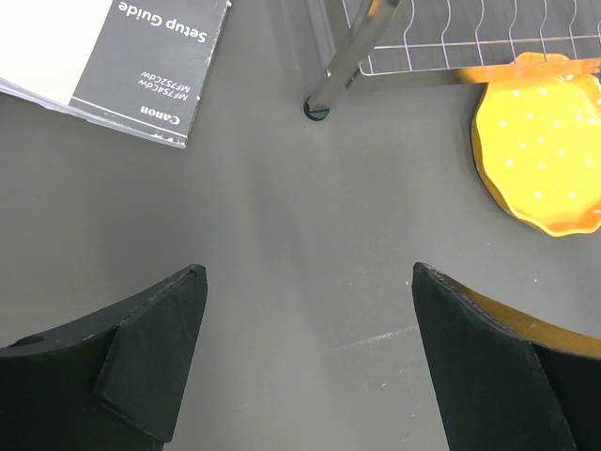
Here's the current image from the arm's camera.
- If the rack post at (374, 14) and the booklet at (124, 66) traded places in a tray, with the rack post at (374, 14) moving to where the booklet at (124, 66) is, which way in the image would the rack post at (374, 14) move, left or right?
- left
- Tap the booklet at (124, 66) on its side nearest the rack post at (374, 14). Does it scoot right or left as the camera sees it?
- left
